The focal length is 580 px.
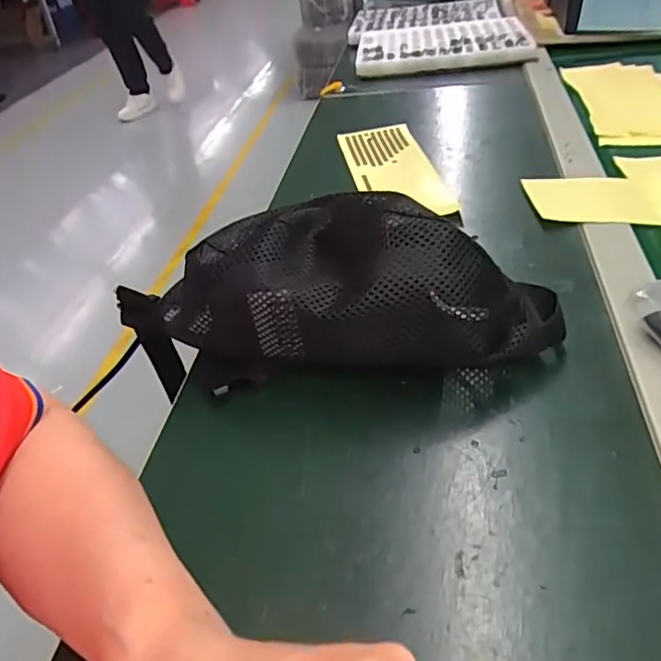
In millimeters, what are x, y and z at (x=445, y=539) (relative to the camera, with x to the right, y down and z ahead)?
(60, 108, 297)

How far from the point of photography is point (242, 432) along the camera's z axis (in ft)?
1.229

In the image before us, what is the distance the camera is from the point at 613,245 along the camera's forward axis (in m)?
0.527

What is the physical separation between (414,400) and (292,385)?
83 millimetres

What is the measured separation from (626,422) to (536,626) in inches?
5.70

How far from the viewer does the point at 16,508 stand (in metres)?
0.285

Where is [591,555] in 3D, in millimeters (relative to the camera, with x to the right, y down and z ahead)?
(131, 113, 288)

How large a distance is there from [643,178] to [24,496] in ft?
1.954

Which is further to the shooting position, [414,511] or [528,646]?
[414,511]

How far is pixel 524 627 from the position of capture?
26.1 centimetres

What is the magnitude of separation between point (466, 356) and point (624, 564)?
0.138 m

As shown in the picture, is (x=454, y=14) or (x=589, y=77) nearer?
(x=589, y=77)

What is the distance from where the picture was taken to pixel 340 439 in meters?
0.359

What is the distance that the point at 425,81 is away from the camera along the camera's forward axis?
34.84 inches

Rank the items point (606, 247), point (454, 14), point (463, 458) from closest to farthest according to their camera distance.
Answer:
1. point (463, 458)
2. point (606, 247)
3. point (454, 14)

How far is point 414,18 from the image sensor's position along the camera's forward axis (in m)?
1.046

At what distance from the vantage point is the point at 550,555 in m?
0.287

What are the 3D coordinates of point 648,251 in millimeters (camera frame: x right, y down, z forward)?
(292, -72, 529)

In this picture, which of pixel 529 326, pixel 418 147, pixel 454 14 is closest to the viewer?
pixel 529 326

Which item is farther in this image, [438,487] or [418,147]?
[418,147]

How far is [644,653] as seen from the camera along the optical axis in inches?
9.86

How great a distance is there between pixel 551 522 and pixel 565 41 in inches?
34.74
